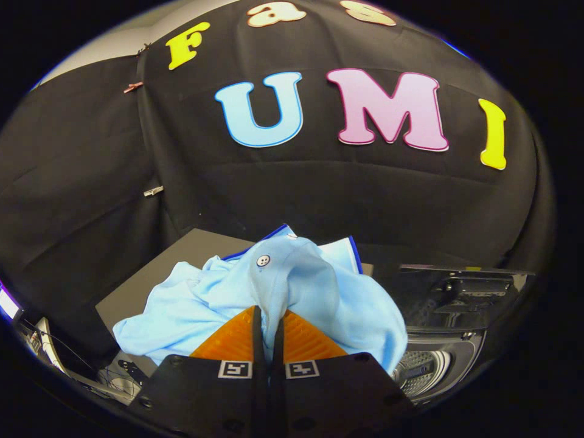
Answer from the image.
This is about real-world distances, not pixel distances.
Measured point to point, the spot at pixel (365, 134) and the spot at pixel (240, 177) are 52 cm apart.
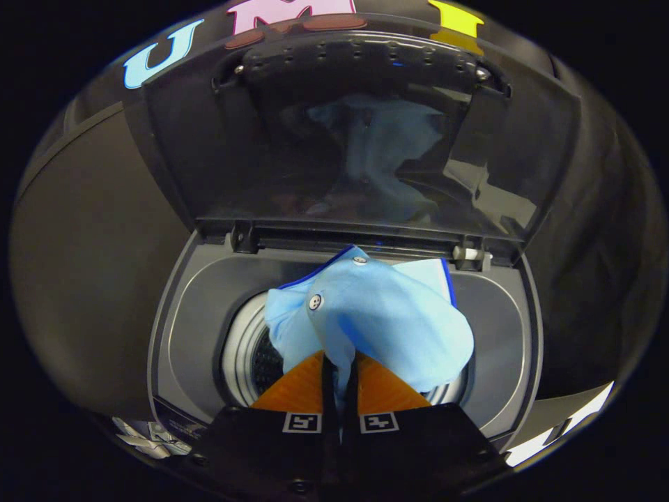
Measured point to point, the spot at pixel (445, 247) and the spot at pixel (486, 220) are 5 cm apart.
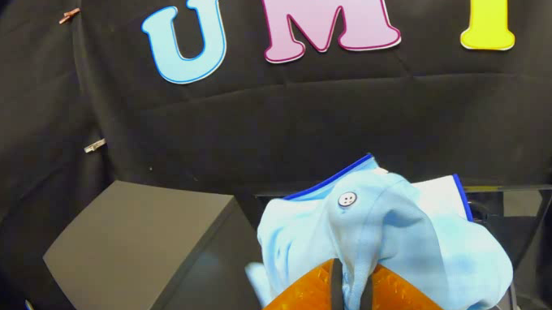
Measured point to point, the spot at pixel (507, 182) and the spot at pixel (332, 23) are 80 cm apart.
